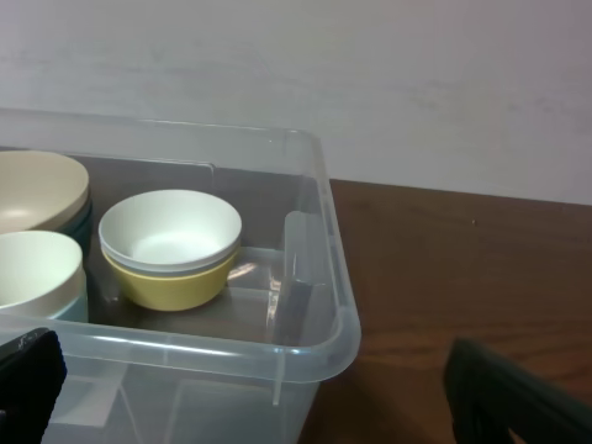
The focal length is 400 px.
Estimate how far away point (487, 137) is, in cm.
53.5
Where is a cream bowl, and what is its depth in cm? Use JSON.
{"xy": [170, 230], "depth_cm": 37.9}
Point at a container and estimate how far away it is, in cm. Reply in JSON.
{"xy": [206, 374], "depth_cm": 15.1}
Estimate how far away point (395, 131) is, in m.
0.549
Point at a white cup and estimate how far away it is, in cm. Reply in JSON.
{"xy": [14, 275], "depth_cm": 23.4}
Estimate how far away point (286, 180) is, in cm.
37.6
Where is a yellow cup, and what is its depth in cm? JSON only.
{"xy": [175, 294], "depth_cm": 31.7}
